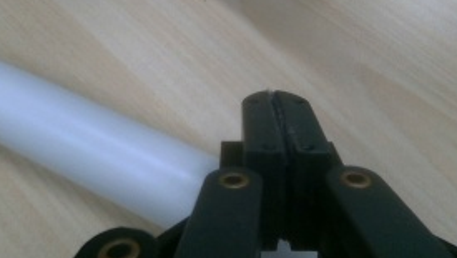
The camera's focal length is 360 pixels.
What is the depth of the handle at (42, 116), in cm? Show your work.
Real size ≈ 2.6 cm
Opposite edges: (25, 155), (57, 86)
Size in pixels = √((57 − 25)² + (155 − 86)²) = 76 px
Depth = focal length × real size ÷ size in pixels = 360 × 2.6 ÷ 76 = 12.3 cm
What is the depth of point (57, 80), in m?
0.142
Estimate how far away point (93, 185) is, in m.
0.116
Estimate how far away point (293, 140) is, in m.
0.081
